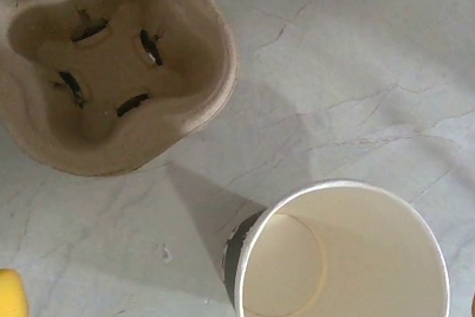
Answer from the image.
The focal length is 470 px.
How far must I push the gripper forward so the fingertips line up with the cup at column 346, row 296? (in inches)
4.5 inches
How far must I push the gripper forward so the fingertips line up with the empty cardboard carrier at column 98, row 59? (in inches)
6.8 inches
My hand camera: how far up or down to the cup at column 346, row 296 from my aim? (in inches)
4.8 inches down
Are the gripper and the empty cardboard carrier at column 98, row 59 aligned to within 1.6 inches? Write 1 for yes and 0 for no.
0
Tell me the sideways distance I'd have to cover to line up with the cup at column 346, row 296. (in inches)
2.1 inches right
